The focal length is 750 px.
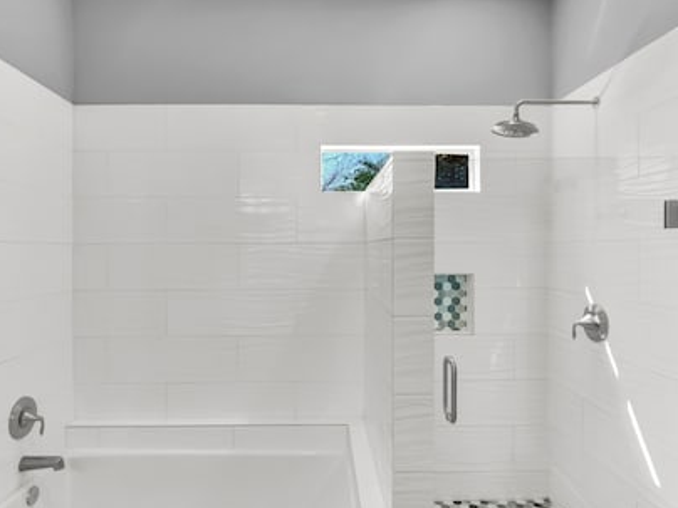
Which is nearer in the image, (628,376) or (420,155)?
(420,155)

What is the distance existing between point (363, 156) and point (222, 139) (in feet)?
2.21

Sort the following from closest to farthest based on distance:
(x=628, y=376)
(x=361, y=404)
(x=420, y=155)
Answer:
(x=420, y=155), (x=628, y=376), (x=361, y=404)

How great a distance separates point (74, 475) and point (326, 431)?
1.13 m

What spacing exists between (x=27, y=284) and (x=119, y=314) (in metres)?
0.60

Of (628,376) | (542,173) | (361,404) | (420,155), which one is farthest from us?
(361,404)

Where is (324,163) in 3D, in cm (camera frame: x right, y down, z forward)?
(-7, -43, 364)

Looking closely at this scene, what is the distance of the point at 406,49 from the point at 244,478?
2146mm

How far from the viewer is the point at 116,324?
3.59 m

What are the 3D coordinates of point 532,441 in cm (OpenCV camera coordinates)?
(77, 75, 290)

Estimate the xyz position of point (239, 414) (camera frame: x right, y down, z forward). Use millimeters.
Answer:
(-479, 777, 3583)

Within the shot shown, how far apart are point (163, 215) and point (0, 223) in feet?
2.95

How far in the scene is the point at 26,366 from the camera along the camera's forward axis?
3.03m

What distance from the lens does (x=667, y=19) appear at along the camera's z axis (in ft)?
7.75

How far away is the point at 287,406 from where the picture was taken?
358cm

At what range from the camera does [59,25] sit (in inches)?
136

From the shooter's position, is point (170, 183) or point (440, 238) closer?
point (440, 238)

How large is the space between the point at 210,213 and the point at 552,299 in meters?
1.66

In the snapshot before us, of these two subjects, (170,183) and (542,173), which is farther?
(170,183)

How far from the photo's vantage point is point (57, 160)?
342 cm

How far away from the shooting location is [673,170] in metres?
2.25

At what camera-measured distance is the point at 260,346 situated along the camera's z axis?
3.59 metres

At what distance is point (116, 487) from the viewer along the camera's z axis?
3336 millimetres
